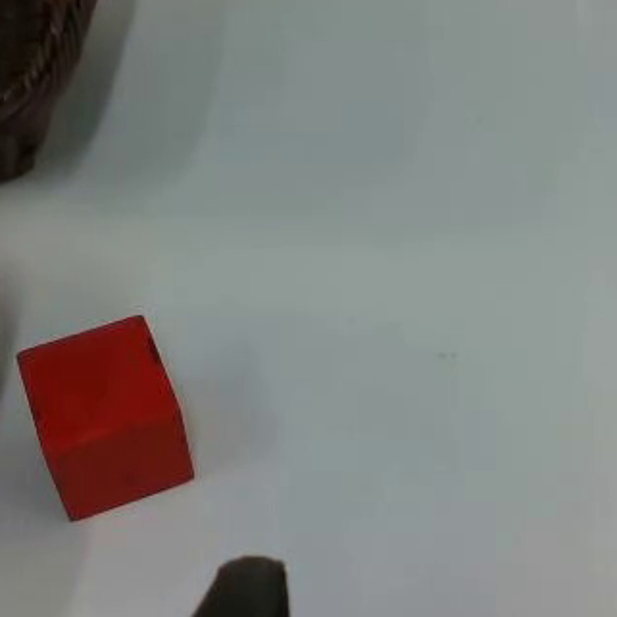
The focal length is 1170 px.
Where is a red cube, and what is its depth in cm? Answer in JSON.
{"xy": [106, 416], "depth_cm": 41.0}
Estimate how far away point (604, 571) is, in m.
0.42
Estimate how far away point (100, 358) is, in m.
0.43
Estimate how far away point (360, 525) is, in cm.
43.4
